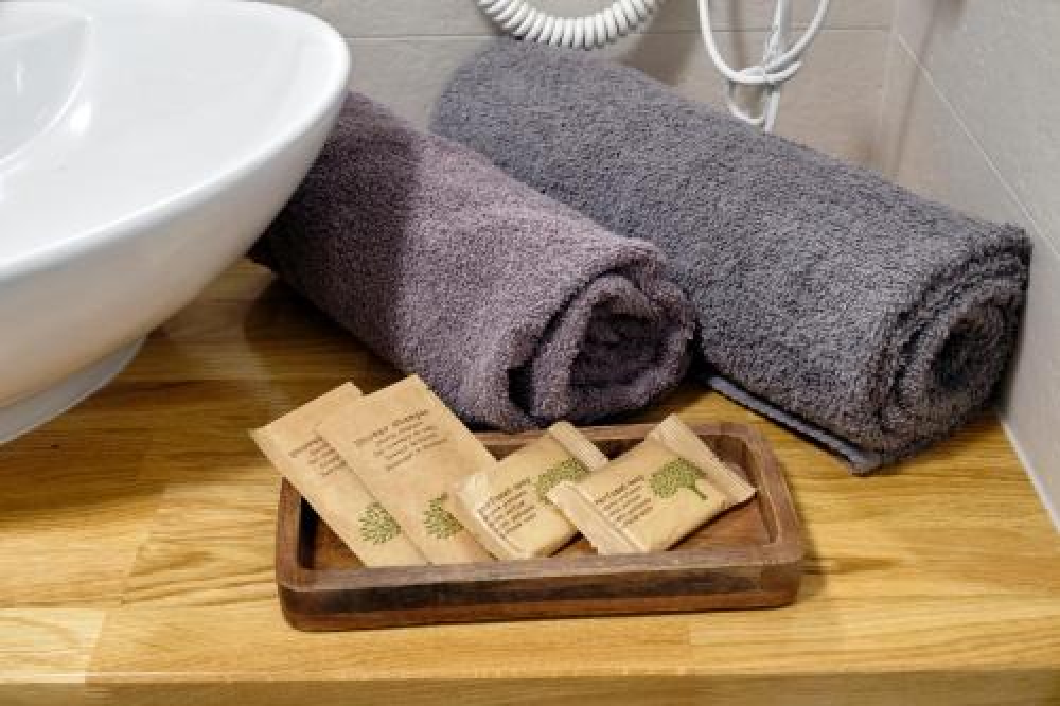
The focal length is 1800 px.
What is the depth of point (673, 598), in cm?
69.3
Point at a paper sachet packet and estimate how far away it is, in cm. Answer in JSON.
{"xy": [651, 492], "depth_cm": 72.4}
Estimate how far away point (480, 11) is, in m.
0.961
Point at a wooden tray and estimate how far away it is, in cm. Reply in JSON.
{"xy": [560, 577], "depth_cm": 68.5}
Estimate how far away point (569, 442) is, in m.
0.747
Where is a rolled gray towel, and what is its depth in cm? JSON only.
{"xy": [764, 249], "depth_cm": 76.9}
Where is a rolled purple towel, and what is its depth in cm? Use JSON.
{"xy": [475, 280], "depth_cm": 76.3}
